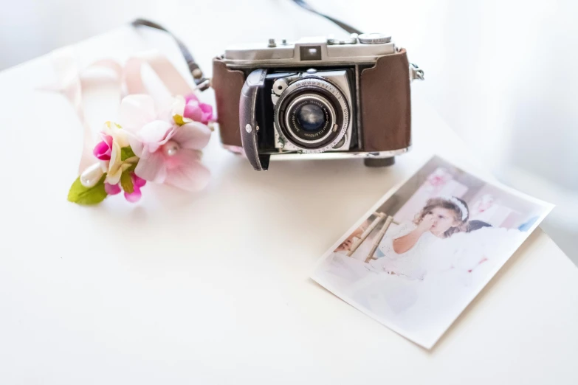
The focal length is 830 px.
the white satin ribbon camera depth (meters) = 0.631
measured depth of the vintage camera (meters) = 0.509
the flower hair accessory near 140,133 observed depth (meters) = 0.526
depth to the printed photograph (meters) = 0.489
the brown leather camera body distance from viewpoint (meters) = 0.527
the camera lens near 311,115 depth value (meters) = 0.517
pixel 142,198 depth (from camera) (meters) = 0.542
